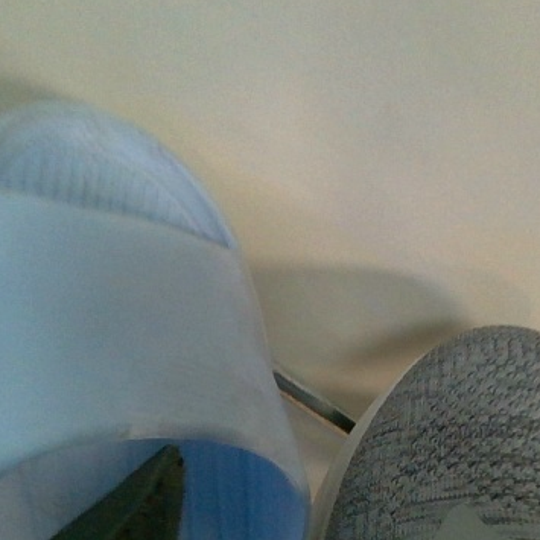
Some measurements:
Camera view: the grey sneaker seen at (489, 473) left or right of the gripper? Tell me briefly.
From what I can see, right.

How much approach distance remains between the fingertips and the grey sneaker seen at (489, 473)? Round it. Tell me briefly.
Roughly 4 cm ahead of the tips.

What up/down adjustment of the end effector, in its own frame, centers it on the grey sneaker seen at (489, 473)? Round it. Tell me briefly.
Move the gripper 4 cm down.

